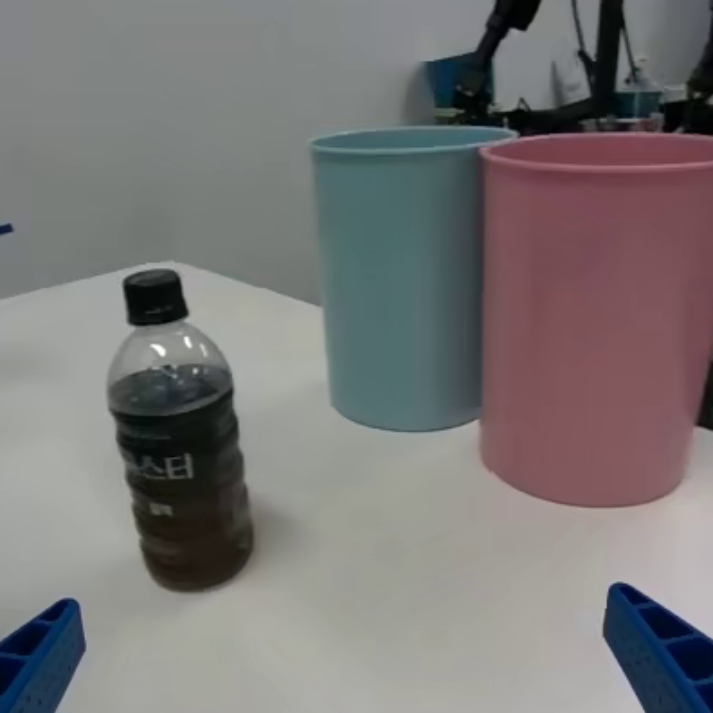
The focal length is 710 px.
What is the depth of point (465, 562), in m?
0.43
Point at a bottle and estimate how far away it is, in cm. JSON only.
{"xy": [180, 433], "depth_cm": 36.8}
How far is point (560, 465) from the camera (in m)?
0.47
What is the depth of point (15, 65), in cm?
136.5
